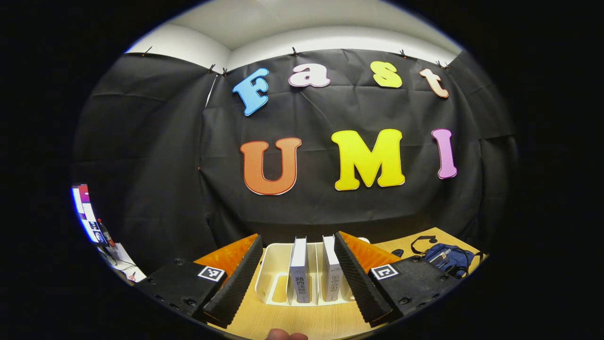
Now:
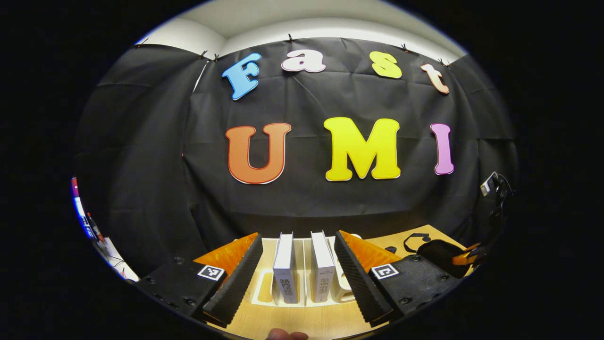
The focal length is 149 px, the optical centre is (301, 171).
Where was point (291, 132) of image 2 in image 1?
[302, 146]
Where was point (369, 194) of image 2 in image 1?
[376, 201]
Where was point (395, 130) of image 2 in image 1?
[398, 139]
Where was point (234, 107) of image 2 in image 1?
[247, 123]
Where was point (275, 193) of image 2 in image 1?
[288, 203]
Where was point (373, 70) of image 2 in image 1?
[375, 81]
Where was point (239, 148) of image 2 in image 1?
[253, 161]
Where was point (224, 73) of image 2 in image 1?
[235, 89]
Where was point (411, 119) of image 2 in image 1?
[413, 127]
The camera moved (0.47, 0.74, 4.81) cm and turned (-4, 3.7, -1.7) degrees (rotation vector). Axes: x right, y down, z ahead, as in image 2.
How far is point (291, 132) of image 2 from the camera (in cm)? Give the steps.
Same point in image 1: (302, 146)
Lens distortion: too large to triangulate
Estimated depth: about 56.0 cm
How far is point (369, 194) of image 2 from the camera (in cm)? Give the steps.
Same point in image 1: (376, 201)
Lens distortion: too large to triangulate
Estimated depth: about 56.6 cm
